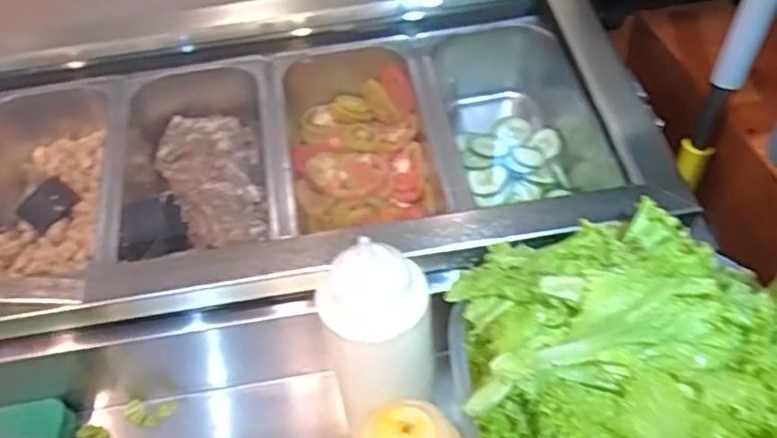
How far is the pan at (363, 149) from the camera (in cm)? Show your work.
Edges: (287, 190), (461, 163)
Physical size ≈ 20.2 cm
Size in the image = sqrt((461 - 287)^2 + (190 - 163)^2) = 176 px
Focal length ≈ 670 px
Depth = focal length * physical size / size in the image = 670 * 20.2 / 176 = 76.9 cm
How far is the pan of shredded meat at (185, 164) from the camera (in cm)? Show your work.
Edges: (193, 71), (193, 248)
Physical size ≈ 20.1 cm
Size in the image = 248 - 71 = 177 px
Depth = focal length * physical size / size in the image = 670 * 20.1 / 177 = 76.1 cm
